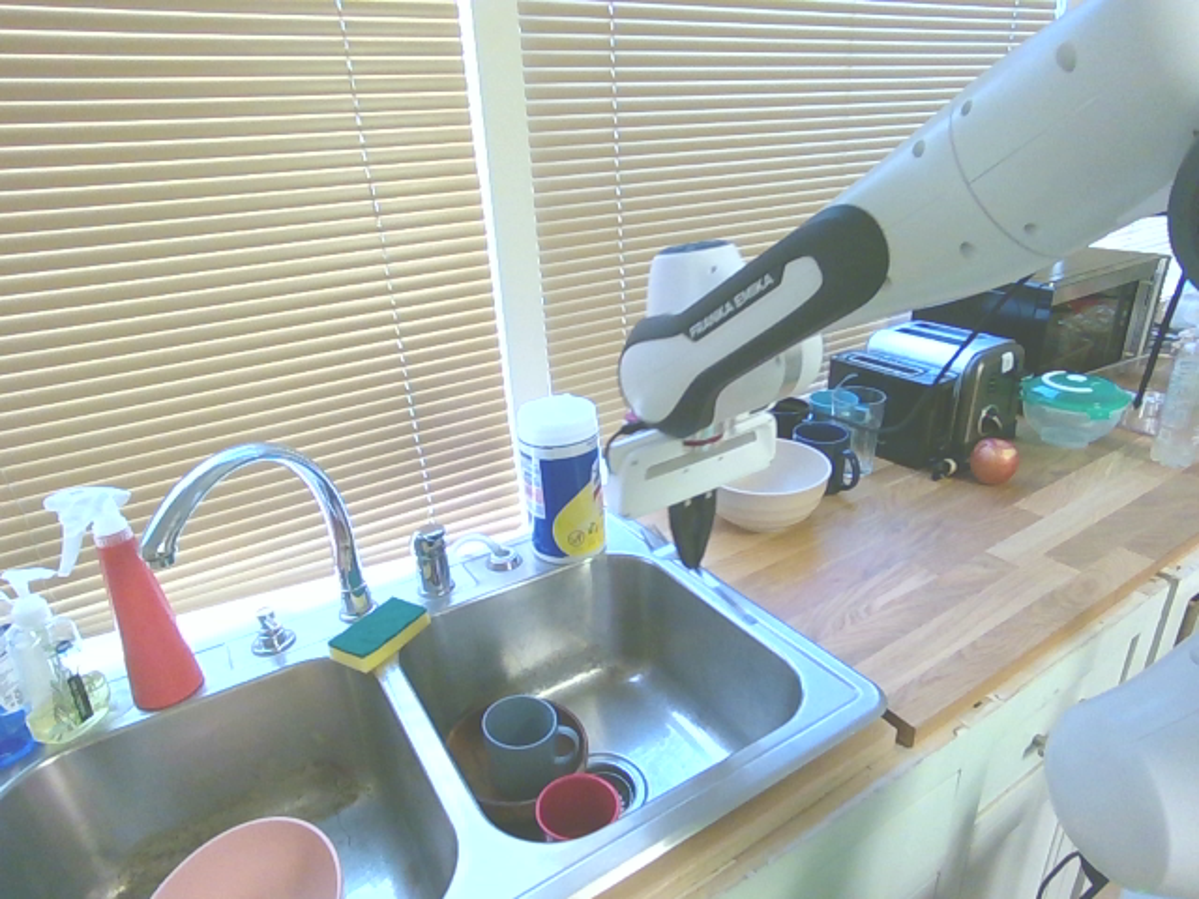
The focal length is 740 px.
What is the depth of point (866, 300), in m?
0.452
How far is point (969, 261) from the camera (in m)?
0.429
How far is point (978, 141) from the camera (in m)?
0.413
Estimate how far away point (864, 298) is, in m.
0.450
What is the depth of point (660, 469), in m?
0.739
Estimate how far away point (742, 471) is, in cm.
79.8
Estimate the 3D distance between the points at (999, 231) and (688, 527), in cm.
45.4
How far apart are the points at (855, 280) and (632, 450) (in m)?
0.311
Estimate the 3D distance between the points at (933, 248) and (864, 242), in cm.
3.9
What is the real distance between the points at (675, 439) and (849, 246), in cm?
31.9
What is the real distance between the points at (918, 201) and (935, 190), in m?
0.010
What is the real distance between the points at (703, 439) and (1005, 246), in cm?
35.9
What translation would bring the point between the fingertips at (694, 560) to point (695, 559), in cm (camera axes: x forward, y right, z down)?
-1.5, 0.0, -0.4
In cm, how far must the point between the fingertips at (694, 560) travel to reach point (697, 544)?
3.1
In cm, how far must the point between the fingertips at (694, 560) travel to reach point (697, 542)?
3.3
